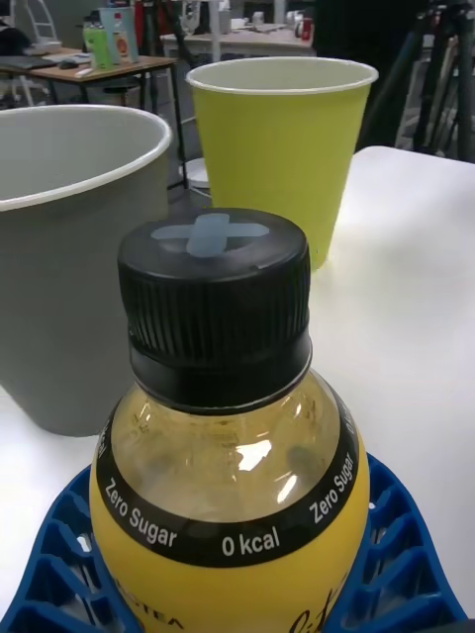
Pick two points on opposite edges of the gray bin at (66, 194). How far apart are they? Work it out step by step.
Real size ≈ 28.8 cm
Edges: (85, 106), (85, 434)
Size in the image = 434 - 106 = 328 px
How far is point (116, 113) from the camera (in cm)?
32.4
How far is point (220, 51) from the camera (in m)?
2.401
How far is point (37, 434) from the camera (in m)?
0.352
